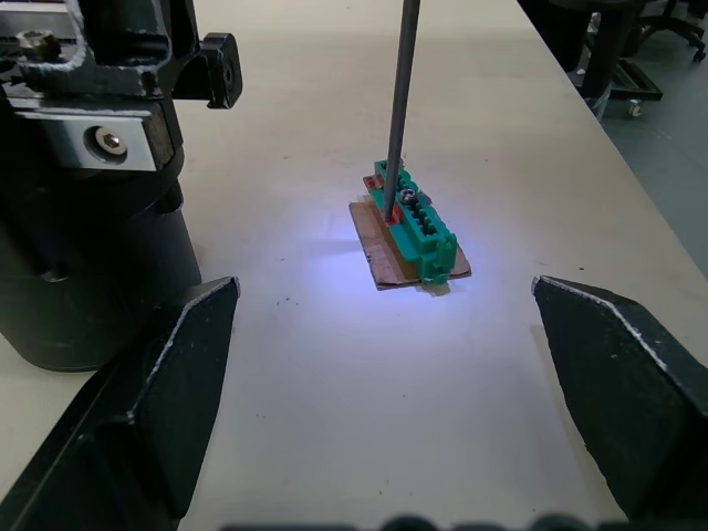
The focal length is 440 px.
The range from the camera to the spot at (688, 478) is 0.060m.
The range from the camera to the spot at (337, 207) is 0.152m.
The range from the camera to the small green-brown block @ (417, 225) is 0.124m.
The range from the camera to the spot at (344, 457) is 0.089m.
